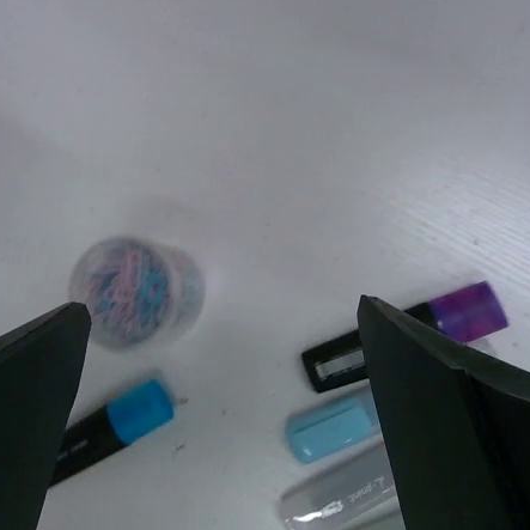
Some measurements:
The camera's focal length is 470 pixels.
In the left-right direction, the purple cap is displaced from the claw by 12 centimeters right.
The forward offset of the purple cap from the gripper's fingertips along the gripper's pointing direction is 5 centimeters.
